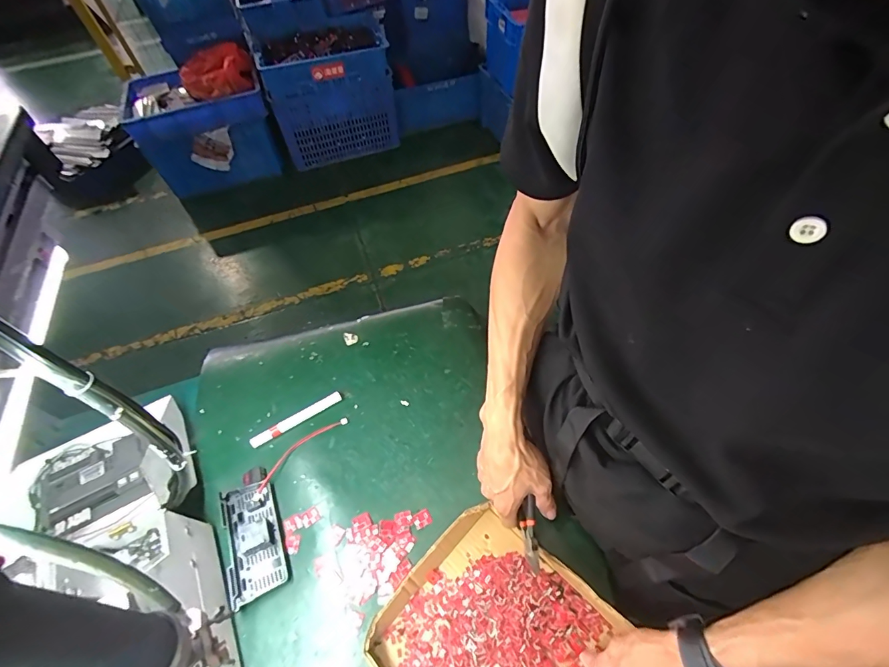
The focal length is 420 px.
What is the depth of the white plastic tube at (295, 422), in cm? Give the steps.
Endpoints: (250, 445), (340, 394)
Real span ≈ 16.5 cm
Span in the image = √((340 - 250)² + (445 - 394)²) = 103 px
Depth = focal length × real span / span in the image = 420 × 16.5 / 103 = 67.3 cm
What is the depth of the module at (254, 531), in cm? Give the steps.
Endpoints: (247, 471), (261, 596)
Real span ≈ 17.0 cm
Span in the image = √((261 - 247)² + (596 - 471)²) = 126 px
Depth = focal length × real span / span in the image = 420 × 17.0 / 126 = 56.7 cm
